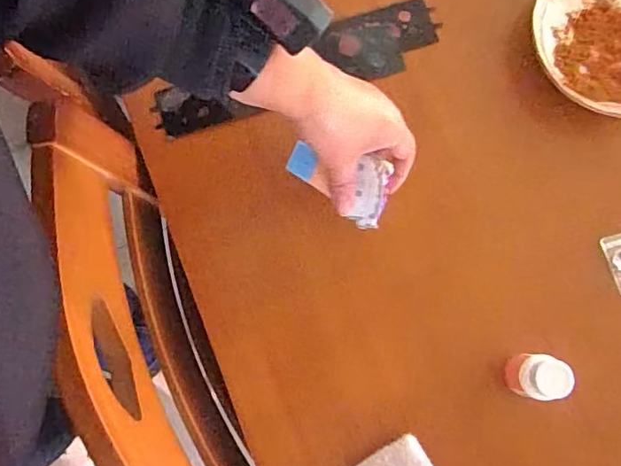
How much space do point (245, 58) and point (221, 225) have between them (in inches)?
7.47

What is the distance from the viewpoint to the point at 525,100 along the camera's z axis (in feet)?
1.739

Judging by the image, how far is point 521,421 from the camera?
482 millimetres

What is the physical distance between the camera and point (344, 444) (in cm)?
47.1

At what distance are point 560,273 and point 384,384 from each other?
194 mm

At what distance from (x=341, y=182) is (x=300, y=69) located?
0.115m

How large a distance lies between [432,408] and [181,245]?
0.274 m

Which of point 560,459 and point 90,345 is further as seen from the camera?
point 560,459

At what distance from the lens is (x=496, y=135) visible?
532 millimetres

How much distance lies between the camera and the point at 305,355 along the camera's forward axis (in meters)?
0.490

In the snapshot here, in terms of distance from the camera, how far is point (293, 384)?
19.04 inches

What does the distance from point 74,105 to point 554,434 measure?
1.614ft

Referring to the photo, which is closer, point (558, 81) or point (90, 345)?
point (90, 345)

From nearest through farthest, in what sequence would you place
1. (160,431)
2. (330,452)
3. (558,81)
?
1. (160,431)
2. (330,452)
3. (558,81)

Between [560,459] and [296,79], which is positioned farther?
[560,459]

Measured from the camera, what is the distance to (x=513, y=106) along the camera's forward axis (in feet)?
1.744

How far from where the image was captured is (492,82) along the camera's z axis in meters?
0.538

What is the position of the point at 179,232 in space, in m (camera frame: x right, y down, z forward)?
(-0.123, 0.000, 0.509)

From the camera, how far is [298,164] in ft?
1.605

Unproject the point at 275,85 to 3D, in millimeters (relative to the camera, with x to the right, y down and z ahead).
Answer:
(-24, -99, 369)

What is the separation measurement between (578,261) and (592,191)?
0.216 ft

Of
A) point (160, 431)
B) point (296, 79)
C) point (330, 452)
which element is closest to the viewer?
point (296, 79)

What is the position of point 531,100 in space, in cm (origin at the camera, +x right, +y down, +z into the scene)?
(21.1, -12.6, 52.9)
